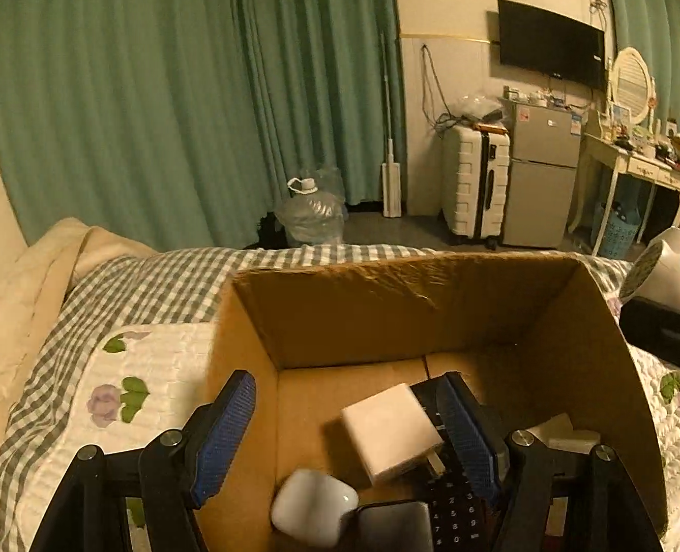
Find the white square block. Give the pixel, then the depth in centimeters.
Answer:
[389,433], 16.8 centimeters

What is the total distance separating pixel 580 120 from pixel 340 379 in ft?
5.67

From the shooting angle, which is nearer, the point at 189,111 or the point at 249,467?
the point at 249,467

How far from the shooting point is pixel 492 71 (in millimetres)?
1355

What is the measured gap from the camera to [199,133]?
1252mm

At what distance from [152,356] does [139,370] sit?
0.73 inches

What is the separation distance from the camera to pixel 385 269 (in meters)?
0.17

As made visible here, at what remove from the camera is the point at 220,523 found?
0.09 metres

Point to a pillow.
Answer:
(11, 303)

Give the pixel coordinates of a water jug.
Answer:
(311, 211)

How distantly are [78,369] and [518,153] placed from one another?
66.36 inches

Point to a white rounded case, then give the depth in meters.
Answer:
[313, 506], 0.141 meters

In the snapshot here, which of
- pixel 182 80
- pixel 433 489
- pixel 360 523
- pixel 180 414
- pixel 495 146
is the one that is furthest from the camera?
pixel 495 146

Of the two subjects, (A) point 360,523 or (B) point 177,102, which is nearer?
(A) point 360,523

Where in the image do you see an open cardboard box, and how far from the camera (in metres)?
(407, 303), 0.185 metres

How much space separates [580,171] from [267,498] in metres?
2.16

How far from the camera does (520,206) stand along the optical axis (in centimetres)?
141.3

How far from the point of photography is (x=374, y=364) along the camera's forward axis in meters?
0.23

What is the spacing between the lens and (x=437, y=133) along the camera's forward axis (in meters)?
1.67

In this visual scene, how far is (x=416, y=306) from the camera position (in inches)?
7.40

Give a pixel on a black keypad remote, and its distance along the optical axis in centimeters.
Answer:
(454, 521), 13.2 centimeters

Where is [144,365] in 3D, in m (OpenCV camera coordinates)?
(-0.180, 0.079, 0.239)

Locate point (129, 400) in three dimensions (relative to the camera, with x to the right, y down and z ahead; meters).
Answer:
(-0.183, 0.104, 0.210)
